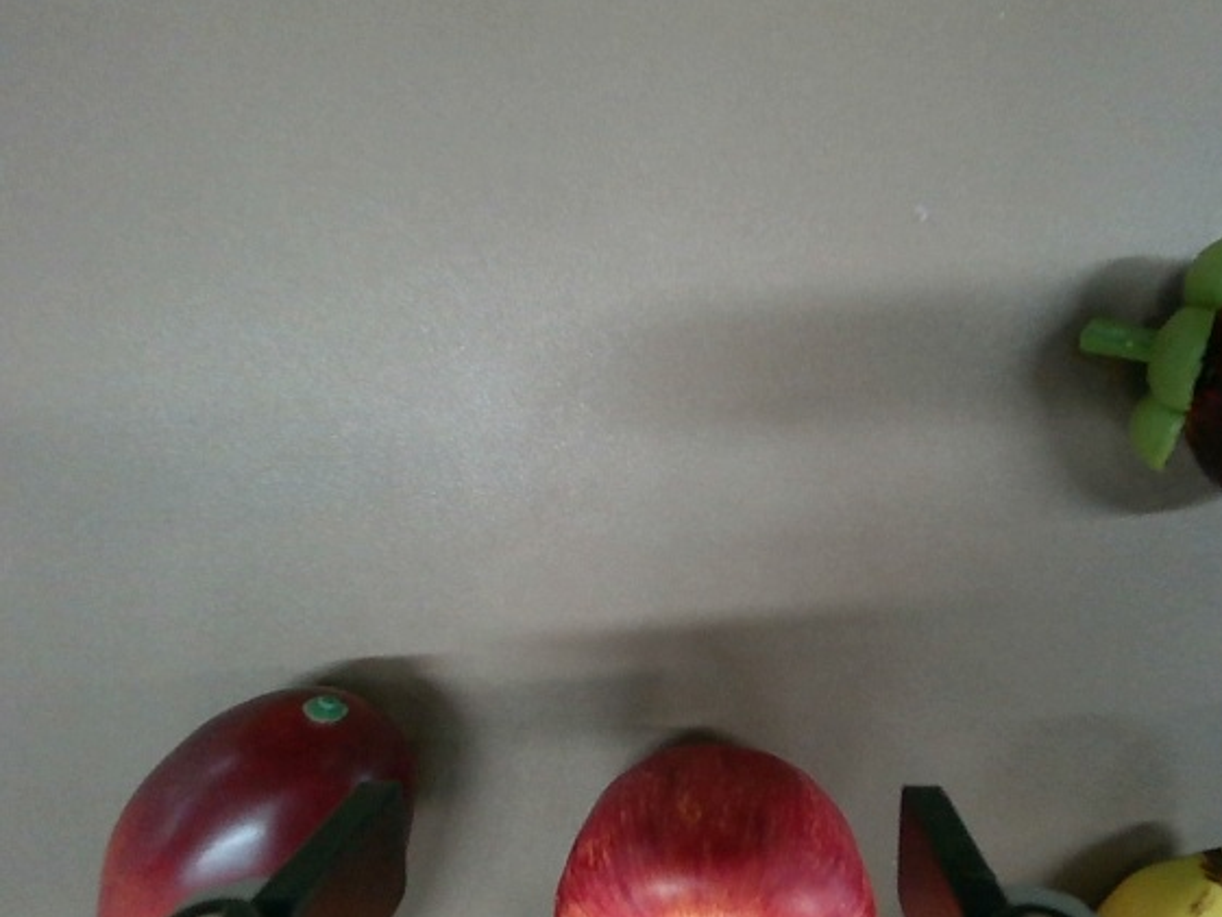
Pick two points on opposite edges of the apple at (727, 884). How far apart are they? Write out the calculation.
True size ~ 6.7 cm
Edges: (560, 884), (870, 884)
Size in pixels = 870 - 560 = 310 px
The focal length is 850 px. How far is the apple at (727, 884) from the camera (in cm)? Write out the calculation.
Distance from the camera = focal length * true size / size in pixels = 850 * 6.7 / 310 = 18.4 cm
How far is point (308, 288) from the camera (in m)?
0.218
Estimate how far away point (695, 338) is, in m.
0.216
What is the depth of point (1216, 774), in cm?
22.8
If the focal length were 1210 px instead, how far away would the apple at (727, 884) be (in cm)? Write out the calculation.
Distance from the camera = focal length * true size / size in pixels = 1210 * 6.7 / 310 = 26.2 cm
